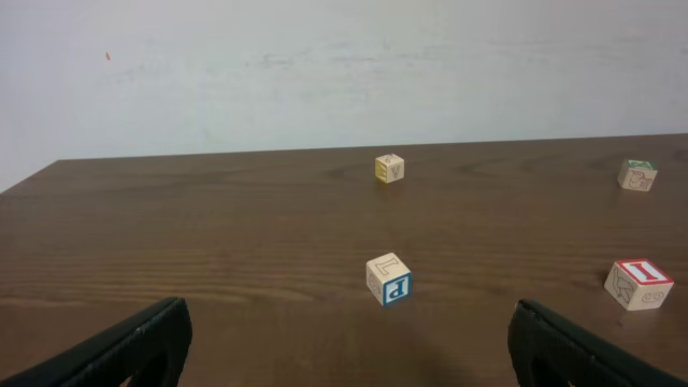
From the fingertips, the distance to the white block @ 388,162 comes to 41.0 cm.
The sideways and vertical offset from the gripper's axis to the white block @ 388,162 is 5.9 cm to the right and 10.6 cm down.
